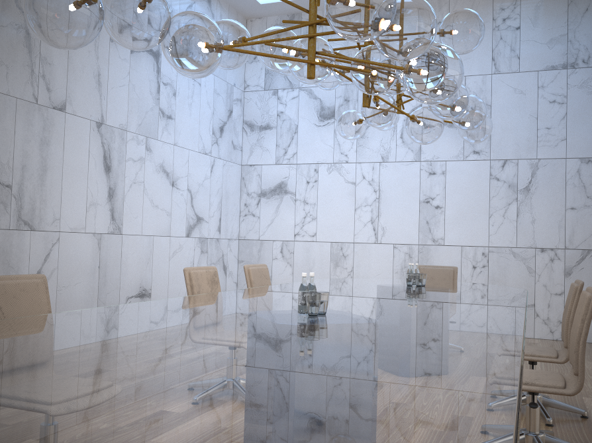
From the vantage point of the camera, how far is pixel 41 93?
5.88m

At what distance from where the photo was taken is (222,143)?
30.5 feet

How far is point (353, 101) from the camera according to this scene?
9.20m

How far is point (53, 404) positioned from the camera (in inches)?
49.9

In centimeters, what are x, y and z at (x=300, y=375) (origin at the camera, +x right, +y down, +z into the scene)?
(1, 42, 162)

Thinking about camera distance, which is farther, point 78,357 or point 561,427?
point 561,427

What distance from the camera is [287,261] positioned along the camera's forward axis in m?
9.49

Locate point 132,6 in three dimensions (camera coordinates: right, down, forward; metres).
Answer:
(-0.65, -0.86, 2.36)

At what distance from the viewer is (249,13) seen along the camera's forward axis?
9.73m

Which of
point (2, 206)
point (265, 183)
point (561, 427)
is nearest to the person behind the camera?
point (561, 427)

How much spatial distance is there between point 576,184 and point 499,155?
1089 millimetres

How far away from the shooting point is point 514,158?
8266 millimetres

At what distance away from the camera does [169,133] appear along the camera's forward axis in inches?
312

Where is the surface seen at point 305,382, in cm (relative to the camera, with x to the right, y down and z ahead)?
(3, 42, 154)

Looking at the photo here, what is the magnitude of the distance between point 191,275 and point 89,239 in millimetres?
2554

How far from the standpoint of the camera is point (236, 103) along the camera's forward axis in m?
9.67

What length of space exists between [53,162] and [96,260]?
124 cm

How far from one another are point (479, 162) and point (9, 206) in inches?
240

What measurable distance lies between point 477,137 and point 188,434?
4223 millimetres

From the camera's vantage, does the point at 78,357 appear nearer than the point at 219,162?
Yes

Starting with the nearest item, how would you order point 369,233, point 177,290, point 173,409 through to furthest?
point 173,409
point 177,290
point 369,233

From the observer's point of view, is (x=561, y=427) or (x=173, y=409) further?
(x=561, y=427)

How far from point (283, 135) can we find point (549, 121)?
4023 mm
